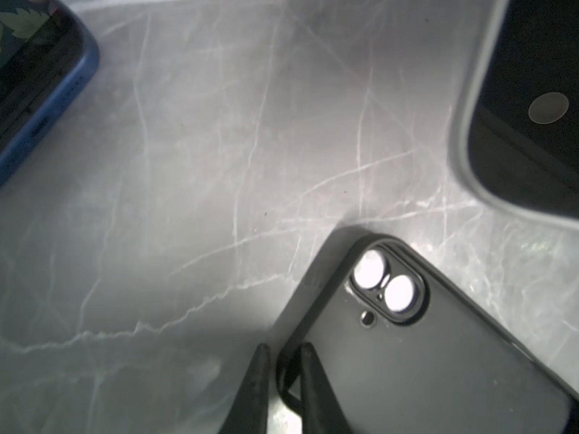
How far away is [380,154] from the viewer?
10.8 cm

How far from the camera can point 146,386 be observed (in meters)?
0.090

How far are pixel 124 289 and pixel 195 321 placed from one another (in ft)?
0.093

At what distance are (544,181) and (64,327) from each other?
22.0 centimetres

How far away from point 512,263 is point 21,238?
207 mm

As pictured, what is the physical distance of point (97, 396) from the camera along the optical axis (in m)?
0.087

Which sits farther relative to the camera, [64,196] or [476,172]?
[476,172]

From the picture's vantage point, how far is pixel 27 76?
0.259 ft

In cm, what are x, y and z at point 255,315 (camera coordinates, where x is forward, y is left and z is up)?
(9.7, 1.4, -3.7)

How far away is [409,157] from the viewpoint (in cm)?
11.0

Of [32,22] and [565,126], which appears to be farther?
[565,126]

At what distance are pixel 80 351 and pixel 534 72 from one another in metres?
0.232

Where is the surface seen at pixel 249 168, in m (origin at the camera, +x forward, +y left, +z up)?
(0.098, 0.016, 0.018)

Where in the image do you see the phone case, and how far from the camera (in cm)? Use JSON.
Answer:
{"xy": [423, 357], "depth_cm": 10.6}

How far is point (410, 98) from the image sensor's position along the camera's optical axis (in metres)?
0.111

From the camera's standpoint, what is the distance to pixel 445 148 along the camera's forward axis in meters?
0.113

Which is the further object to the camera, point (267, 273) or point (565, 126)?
point (565, 126)

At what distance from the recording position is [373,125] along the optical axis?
10.7 centimetres
